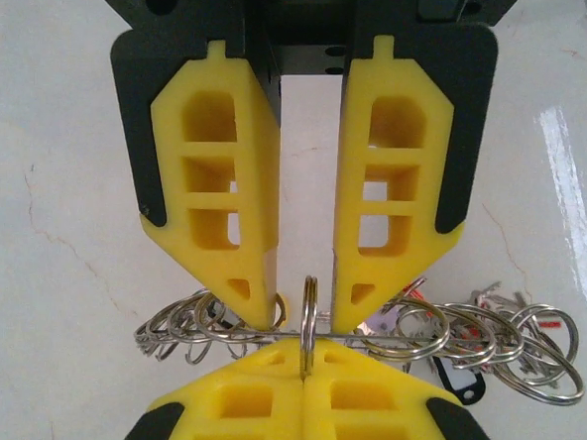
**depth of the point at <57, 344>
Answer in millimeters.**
The camera is 323 mm from the point at <57, 344>.

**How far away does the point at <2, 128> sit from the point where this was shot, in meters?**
0.406 m.

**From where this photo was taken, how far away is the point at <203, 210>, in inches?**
The point at <203, 210> sits about 3.4 in away.

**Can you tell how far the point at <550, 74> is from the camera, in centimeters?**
The depth is 25.0 cm.

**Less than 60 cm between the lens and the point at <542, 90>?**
Yes

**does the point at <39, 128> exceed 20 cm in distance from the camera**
Yes

